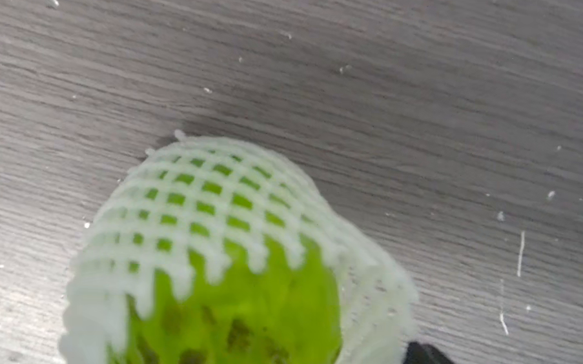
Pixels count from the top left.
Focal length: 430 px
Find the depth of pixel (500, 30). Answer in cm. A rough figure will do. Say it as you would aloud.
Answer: eighteen centimetres
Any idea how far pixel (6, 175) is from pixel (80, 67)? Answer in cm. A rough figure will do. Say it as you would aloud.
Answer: five centimetres
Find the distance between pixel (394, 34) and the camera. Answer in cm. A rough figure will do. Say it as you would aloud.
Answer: seventeen centimetres
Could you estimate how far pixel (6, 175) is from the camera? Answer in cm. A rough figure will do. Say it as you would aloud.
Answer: fifteen centimetres
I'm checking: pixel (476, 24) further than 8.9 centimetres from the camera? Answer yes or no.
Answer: yes
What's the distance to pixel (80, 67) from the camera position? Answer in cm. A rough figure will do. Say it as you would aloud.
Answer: fifteen centimetres
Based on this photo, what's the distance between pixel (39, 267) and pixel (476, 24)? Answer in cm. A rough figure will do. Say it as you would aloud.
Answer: nineteen centimetres
